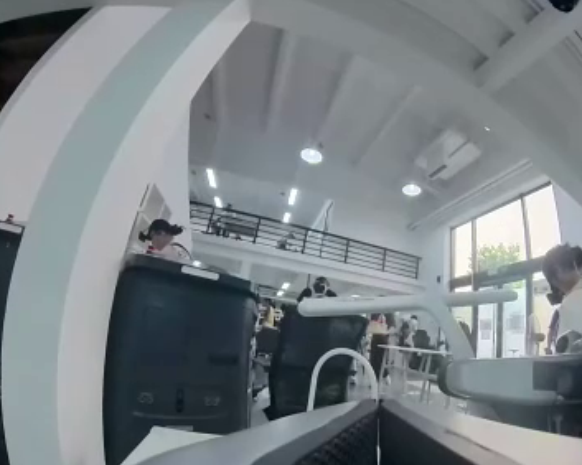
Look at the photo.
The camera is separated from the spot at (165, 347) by 0.8 metres.
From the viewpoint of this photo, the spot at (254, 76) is 5.0 metres away.
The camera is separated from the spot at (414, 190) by 5.9 metres.
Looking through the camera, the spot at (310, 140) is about 6.2 metres away.
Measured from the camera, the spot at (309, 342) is 1.2 metres away.
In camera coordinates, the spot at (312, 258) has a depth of 6.1 metres.
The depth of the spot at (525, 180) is 3.7 metres.
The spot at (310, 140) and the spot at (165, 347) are 6.0 metres apart.
